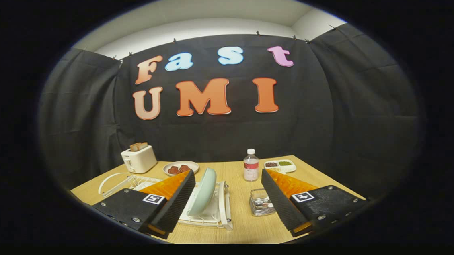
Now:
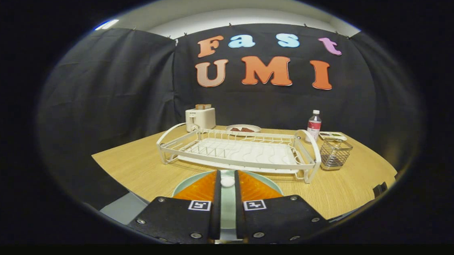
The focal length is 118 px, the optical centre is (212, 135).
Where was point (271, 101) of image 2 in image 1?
[211, 132]
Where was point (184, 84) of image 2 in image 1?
[125, 115]
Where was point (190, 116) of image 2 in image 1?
[125, 159]
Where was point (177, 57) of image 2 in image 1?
[118, 82]
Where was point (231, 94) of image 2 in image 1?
[169, 127]
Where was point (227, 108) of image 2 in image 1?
[167, 142]
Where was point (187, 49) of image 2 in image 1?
[128, 73]
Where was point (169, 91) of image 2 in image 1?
[112, 124]
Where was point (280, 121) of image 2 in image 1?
[224, 153]
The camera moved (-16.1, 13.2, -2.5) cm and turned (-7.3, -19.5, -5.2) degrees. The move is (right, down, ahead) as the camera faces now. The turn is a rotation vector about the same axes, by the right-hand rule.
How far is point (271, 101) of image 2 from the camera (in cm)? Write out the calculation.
Same point in image 1: (211, 132)
Lens distortion: too large to triangulate
Depth by eye: about 68.1 cm
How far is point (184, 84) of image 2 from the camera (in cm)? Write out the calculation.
Same point in image 1: (125, 115)
Lens distortion: too large to triangulate
Depth by eye: about 90.9 cm
